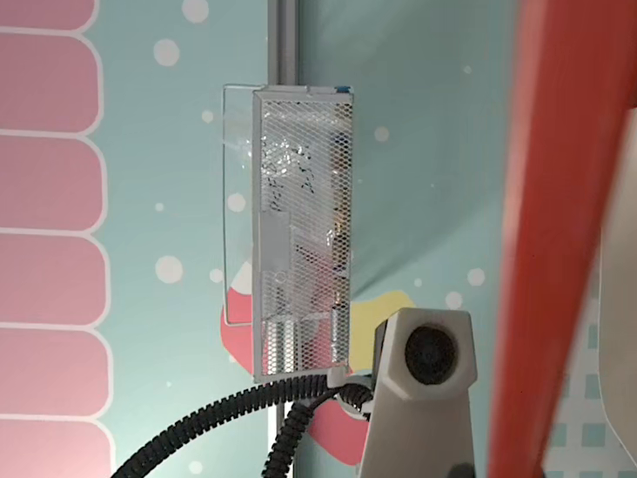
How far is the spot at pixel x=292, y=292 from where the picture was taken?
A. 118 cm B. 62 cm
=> B
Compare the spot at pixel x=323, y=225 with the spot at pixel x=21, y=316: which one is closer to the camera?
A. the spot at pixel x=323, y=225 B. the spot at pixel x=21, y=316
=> A
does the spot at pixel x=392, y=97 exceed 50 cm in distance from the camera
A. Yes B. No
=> A
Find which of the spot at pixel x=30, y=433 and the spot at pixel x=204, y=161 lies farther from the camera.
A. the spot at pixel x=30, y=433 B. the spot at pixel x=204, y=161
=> A
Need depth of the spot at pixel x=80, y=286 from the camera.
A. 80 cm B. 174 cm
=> A
